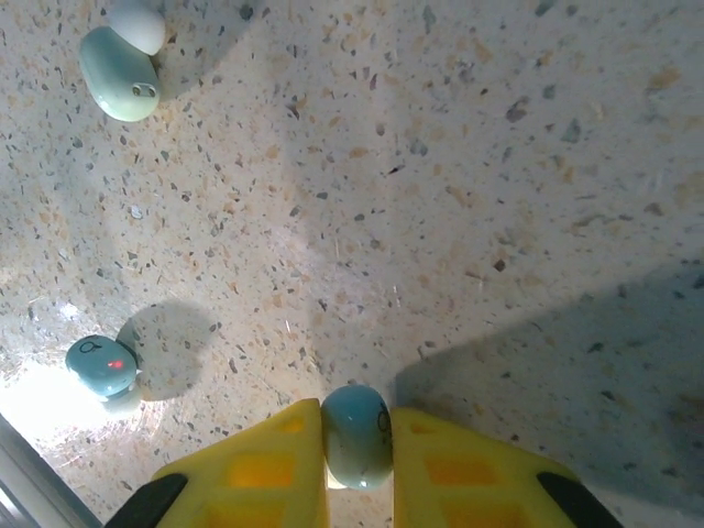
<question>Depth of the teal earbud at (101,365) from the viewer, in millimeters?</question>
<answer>Estimated at 126 mm.</answer>
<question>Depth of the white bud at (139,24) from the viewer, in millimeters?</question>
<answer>Estimated at 97 mm.</answer>
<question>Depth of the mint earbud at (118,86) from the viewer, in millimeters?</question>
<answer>Estimated at 99 mm.</answer>
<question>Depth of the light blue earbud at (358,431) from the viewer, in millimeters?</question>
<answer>Estimated at 85 mm.</answer>
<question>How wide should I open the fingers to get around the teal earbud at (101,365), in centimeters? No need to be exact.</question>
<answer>Looks like 2 cm.</answer>
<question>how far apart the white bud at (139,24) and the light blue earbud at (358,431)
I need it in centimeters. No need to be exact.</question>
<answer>10 cm or so.</answer>
